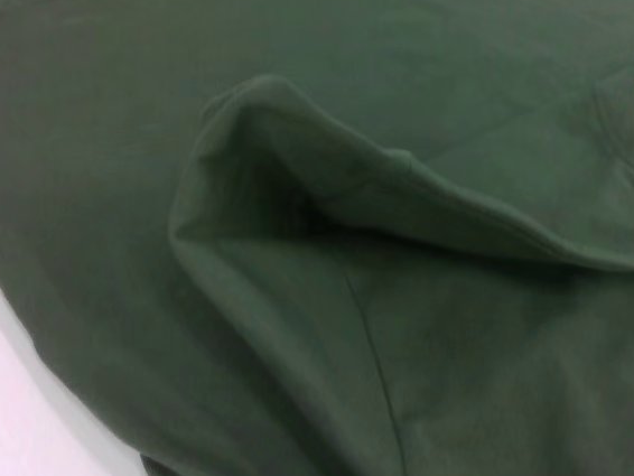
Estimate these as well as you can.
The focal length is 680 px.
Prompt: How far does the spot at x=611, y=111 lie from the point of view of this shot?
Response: 34.0 cm

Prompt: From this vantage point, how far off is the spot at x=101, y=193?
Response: 28.7 cm

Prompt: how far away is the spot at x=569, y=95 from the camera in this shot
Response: 34.5 cm

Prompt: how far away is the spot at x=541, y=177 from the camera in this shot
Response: 30.8 cm

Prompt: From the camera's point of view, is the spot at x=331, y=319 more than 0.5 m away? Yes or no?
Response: no

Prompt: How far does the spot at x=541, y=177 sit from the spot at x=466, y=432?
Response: 13.4 cm

